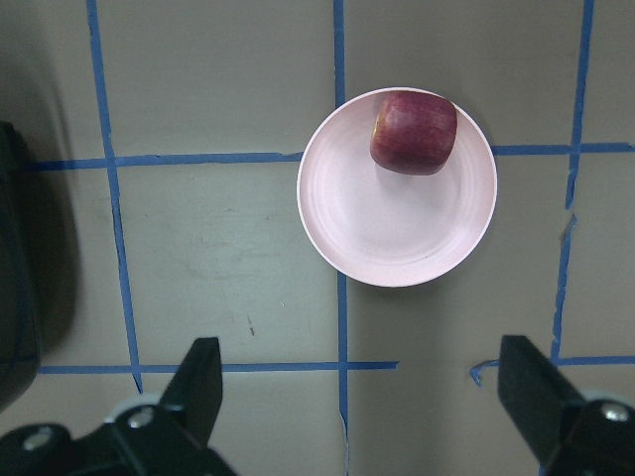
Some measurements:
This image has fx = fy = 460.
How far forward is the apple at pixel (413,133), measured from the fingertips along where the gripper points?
10.1 inches

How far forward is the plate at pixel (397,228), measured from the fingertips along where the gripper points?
13.1 inches

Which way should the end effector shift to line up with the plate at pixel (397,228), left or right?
right

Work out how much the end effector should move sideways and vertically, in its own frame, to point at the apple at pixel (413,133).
right 2.2 inches, up 3.0 inches

